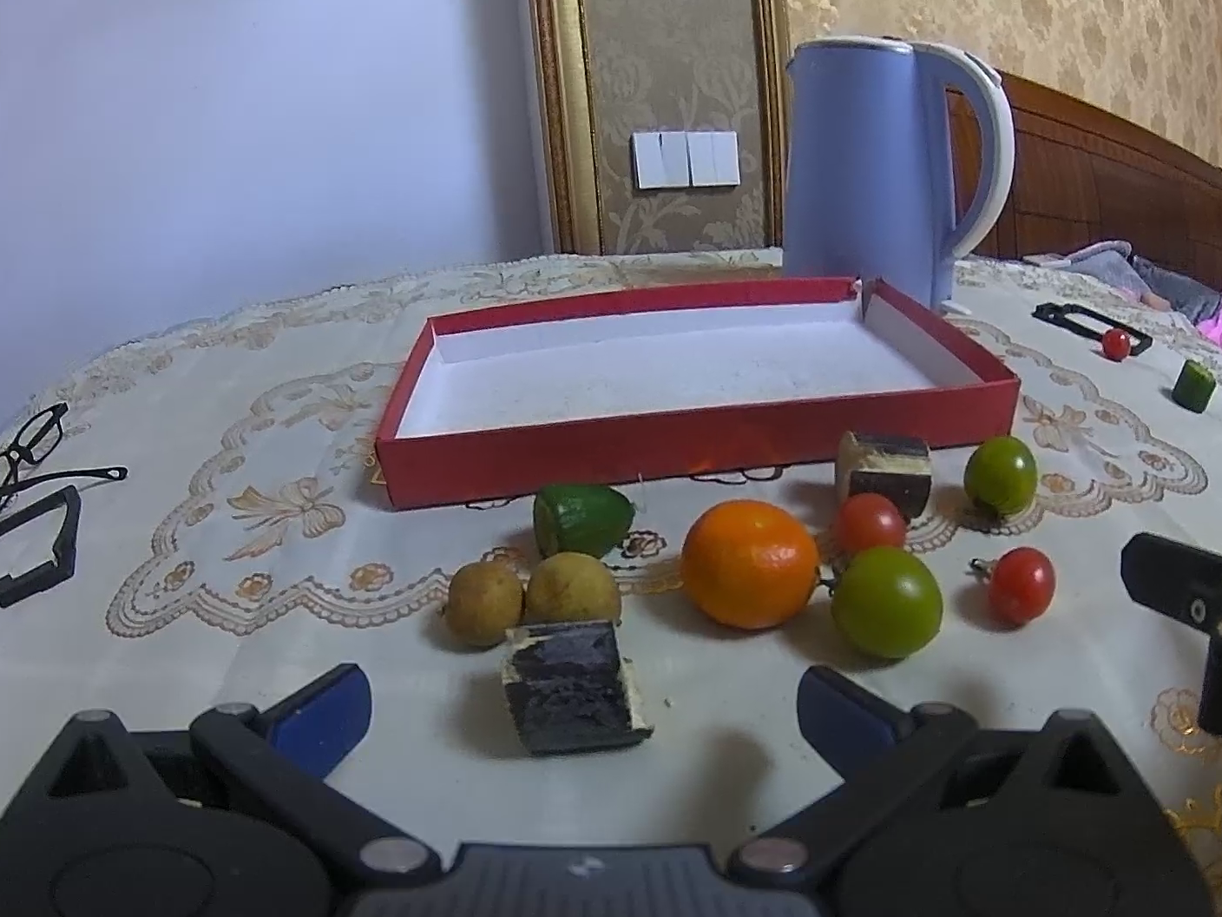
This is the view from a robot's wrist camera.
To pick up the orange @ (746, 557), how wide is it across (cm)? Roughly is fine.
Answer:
Approximately 4 cm
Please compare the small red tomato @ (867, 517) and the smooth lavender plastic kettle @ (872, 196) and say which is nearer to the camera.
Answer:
The small red tomato
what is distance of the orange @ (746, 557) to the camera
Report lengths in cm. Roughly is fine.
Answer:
Approximately 19 cm
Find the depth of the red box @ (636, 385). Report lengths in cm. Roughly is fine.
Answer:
Approximately 36 cm
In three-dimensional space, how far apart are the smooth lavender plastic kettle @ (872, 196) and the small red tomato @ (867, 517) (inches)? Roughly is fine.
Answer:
Approximately 13 in
